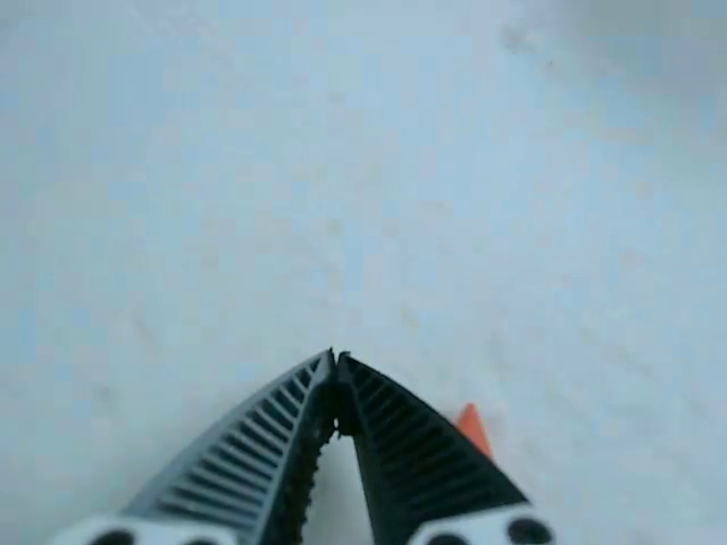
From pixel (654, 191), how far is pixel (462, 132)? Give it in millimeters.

The distance of pixel (654, 191) from pixel (462, 132) is about 67 millimeters.

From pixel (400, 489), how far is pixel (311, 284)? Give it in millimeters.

The distance of pixel (400, 489) from pixel (311, 284) is about 77 millimeters.

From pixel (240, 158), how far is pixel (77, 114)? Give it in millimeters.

The distance of pixel (240, 158) from pixel (77, 114) is about 60 millimeters.

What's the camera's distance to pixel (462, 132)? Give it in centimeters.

The camera sees pixel (462, 132) at a depth of 18.3 centimeters.

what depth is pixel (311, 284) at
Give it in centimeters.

The camera sees pixel (311, 284) at a depth of 15.3 centimeters.

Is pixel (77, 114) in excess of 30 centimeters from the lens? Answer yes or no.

no

